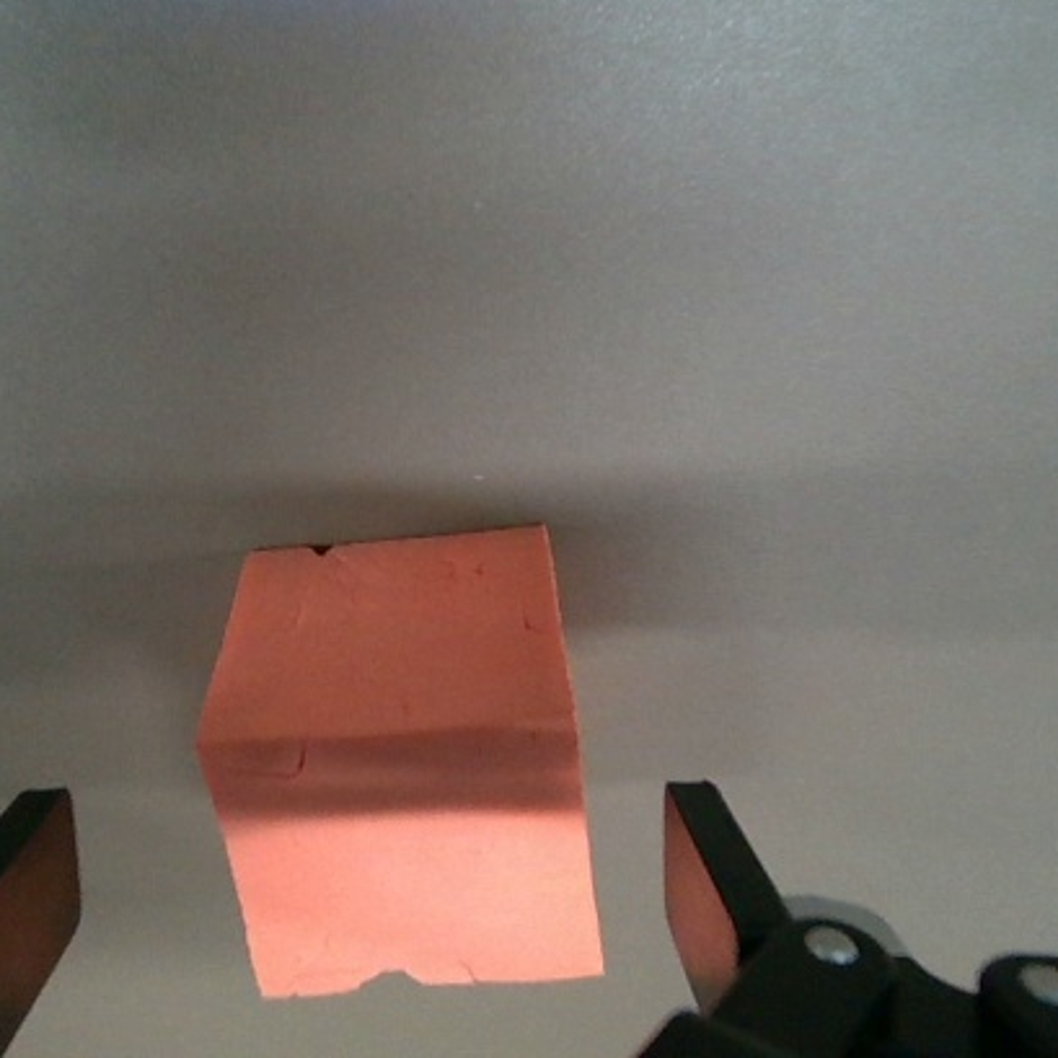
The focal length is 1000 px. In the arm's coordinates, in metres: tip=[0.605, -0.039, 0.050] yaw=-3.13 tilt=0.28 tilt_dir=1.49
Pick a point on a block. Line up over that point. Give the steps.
Block: pixel (404, 829)
Spot straight below the gripper: (372, 805)
Gap right in the image ≈ 0.005 m
Gap up in the image ≈ 0.000 m
Image right, in the arm's axes = (cos(yaw), sin(yaw)) = (cos(-3.13), sin(-3.13)) = (-1.000, -0.012)
Image up, in the arm's axes = (-sin(yaw), cos(yaw)) = (0.012, -1.000)
Move = gap right × image right + gap up × image up = 0.005 × (-1.000, -0.012) + 0.000 × (0.012, -1.000) = (-0.005, 0.000) m
Goal = tip + move = (0.605, -0.039) + (-0.005, 0.000) = (0.600, -0.039) m
Distance to move = √((-0.005)² + 0.000²) = 0.005 m
Lined up before the move (within 0.02 m)? 0.005 < 0.02, so yes
